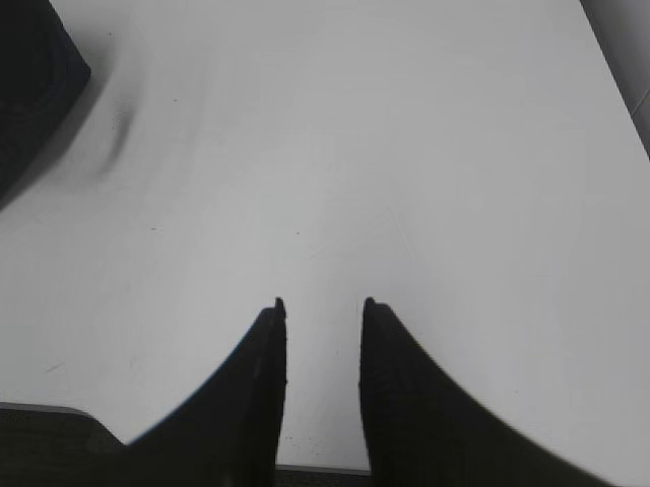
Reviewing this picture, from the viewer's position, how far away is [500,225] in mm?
412

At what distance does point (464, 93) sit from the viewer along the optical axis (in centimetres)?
50.9

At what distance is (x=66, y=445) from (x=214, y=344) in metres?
0.10

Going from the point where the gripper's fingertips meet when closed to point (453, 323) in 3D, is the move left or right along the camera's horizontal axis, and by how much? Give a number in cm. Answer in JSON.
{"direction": "right", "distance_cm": 9.2}

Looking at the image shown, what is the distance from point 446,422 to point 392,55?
20.52 inches

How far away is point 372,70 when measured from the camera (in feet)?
1.74

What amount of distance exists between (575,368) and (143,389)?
0.953ft

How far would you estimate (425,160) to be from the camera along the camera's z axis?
1.489ft

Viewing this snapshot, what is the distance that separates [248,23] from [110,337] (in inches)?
15.21

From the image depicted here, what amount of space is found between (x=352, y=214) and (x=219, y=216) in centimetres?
11.1

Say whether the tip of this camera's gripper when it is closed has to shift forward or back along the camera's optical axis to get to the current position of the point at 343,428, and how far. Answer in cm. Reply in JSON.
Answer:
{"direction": "forward", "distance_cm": 19.7}

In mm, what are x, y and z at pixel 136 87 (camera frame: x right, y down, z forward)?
(-192, -139, 506)

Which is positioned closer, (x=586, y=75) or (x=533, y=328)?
(x=533, y=328)

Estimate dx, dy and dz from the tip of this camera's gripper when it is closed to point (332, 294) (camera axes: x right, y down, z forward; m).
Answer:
(0.005, 0.027, 0.252)

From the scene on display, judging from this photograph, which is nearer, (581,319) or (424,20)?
(581,319)

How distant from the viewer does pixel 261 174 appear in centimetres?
44.2

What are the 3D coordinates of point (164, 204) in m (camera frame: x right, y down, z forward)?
(-0.137, -0.017, 0.420)

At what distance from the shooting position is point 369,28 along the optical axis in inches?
22.51

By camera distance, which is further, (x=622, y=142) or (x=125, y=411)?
(x=622, y=142)

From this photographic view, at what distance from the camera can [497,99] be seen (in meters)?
0.50

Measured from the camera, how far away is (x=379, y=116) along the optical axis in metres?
0.49

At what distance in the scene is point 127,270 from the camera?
382 millimetres

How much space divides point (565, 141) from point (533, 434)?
10.87 inches

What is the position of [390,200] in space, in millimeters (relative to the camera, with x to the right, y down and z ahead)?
(54, -21, 427)

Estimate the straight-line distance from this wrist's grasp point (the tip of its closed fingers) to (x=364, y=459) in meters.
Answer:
0.22
